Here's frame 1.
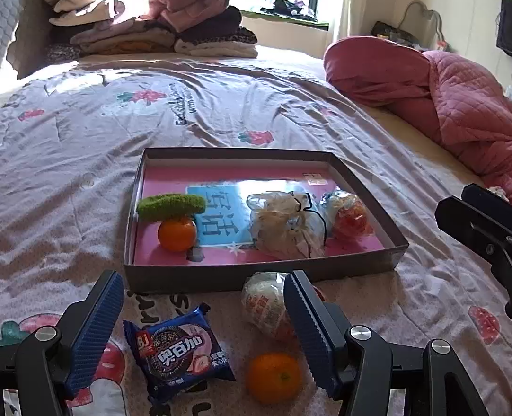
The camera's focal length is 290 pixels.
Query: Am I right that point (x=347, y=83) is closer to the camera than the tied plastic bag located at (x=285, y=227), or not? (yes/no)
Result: No.
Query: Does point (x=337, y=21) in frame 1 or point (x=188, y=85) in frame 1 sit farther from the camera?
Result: Point (x=337, y=21) in frame 1.
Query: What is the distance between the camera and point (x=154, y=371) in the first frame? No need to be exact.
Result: 17 cm.
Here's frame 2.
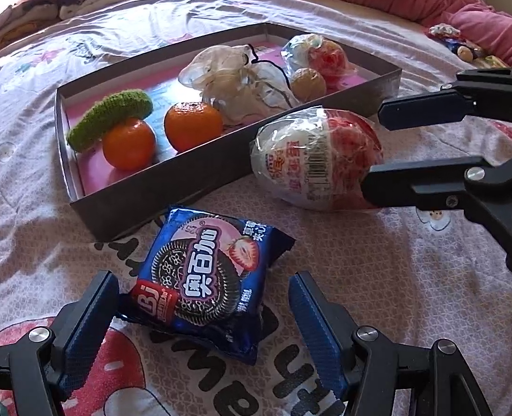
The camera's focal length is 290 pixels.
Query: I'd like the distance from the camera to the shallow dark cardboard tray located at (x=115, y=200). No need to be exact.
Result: 14 cm.
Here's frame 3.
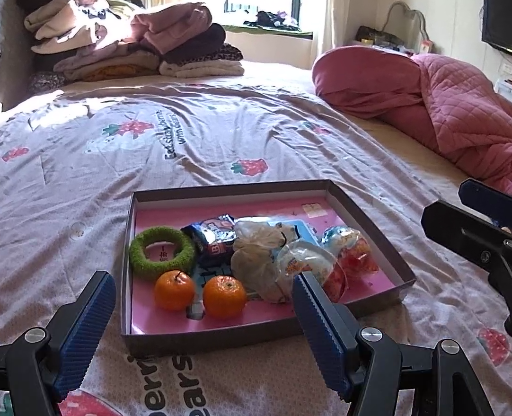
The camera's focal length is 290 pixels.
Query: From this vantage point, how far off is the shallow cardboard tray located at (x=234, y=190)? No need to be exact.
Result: 42 cm.
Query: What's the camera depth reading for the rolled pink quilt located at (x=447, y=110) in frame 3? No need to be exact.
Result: 67 cm.
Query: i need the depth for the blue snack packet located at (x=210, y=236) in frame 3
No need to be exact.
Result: 32 cm.
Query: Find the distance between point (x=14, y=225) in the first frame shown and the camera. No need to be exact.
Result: 25 cm.
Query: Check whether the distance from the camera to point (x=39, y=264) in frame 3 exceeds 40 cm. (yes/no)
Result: No.
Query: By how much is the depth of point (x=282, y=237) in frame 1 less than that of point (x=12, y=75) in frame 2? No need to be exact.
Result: 8 cm.
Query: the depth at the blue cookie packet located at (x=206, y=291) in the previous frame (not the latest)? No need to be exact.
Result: 11 cm.
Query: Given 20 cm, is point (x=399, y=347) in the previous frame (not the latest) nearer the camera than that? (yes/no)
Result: Yes.
